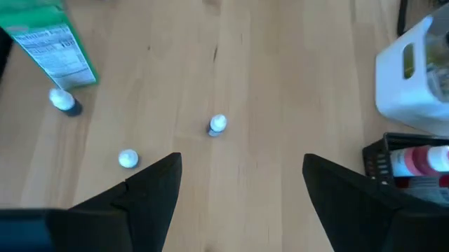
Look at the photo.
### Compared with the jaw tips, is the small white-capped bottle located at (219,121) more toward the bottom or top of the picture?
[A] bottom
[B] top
B

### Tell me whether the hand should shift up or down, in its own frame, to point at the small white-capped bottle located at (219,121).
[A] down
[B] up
A

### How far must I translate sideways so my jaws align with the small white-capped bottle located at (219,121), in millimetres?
15 mm to the left

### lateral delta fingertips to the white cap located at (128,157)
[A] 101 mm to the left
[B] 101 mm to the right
A

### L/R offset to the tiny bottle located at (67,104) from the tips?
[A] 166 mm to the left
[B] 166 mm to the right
A

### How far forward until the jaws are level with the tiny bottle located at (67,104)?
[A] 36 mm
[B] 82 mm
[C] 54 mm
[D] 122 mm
D

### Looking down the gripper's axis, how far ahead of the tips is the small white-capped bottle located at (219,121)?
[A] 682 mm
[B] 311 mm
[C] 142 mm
C

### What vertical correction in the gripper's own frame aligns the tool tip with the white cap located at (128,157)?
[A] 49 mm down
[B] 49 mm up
A

